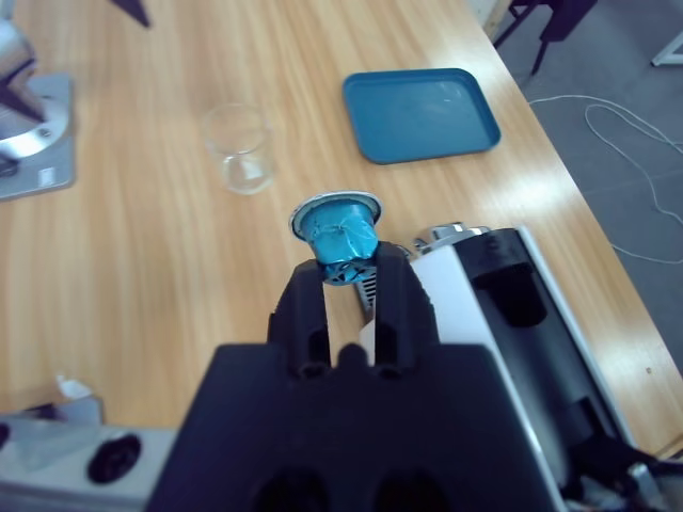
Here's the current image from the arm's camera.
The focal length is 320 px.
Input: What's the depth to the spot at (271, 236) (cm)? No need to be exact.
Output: about 41 cm
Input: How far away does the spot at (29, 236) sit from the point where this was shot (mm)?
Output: about 360 mm
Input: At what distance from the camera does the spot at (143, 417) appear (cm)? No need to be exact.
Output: about 32 cm
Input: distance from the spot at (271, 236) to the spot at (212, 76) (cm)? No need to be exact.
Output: about 28 cm
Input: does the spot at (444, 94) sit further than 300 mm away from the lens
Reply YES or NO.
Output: YES
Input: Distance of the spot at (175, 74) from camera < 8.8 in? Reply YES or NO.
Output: NO
